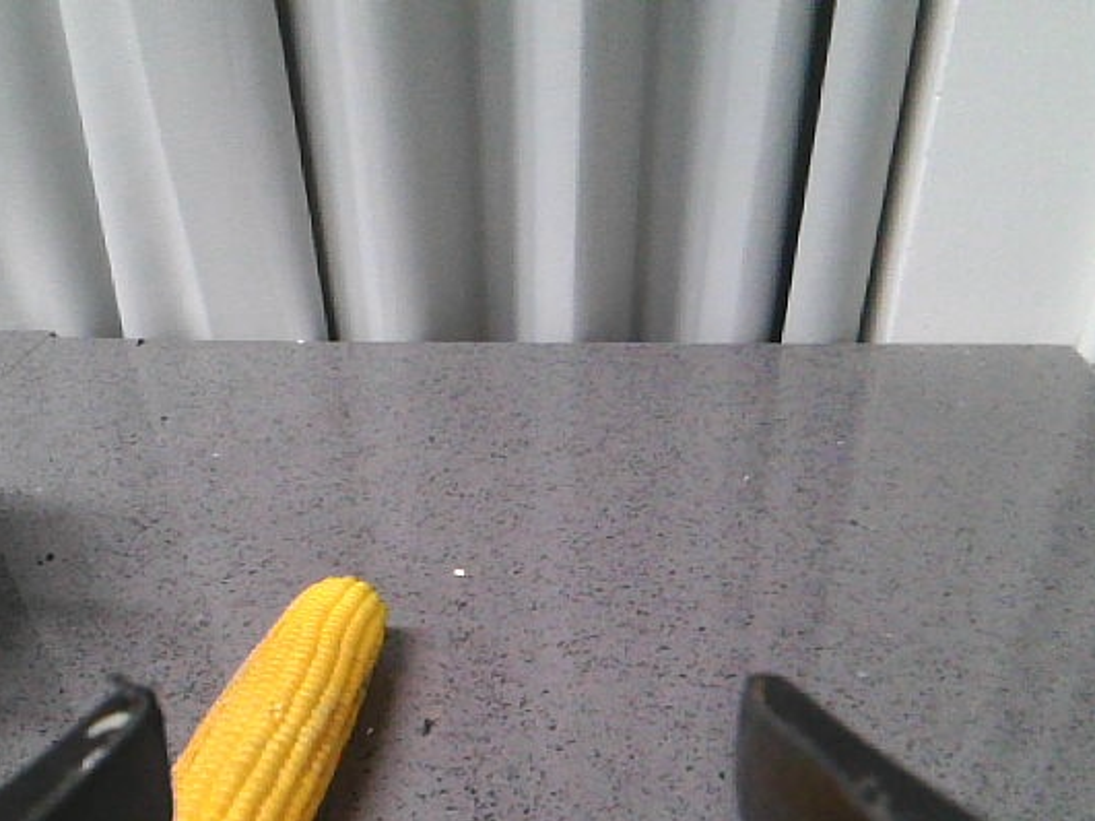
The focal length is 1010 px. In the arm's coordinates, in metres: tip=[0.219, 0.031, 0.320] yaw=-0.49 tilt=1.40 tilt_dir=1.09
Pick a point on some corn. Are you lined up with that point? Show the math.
Corn: at (273, 762)
Where the gripper would land if it went straight down: below the image
Offset right in the image ≈ -0.068 m
Offset up in the image ≈ 0.151 m
Image right, in the arm's axes = (cos(yaw), sin(yaw)) = (cos(-0.49), sin(-0.49)) = (0.882, -0.471)
Image up, in the arm's axes = (-sin(yaw), cos(yaw)) = (0.471, 0.882)
Move = offset right * image right + offset up * image up = -0.068 * (0.882, -0.471) + 0.151 * (0.471, 0.882) = (0.011, 0.165) m
New position = tip + move = (0.219, 0.031) + (0.011, 0.165) = (0.230, 0.196) m
Length of the move = sqrt(0.011^2 + 0.165^2) = 0.165 m
Lined up (within 0.02 m)? 0.165 >= 0.02, so no
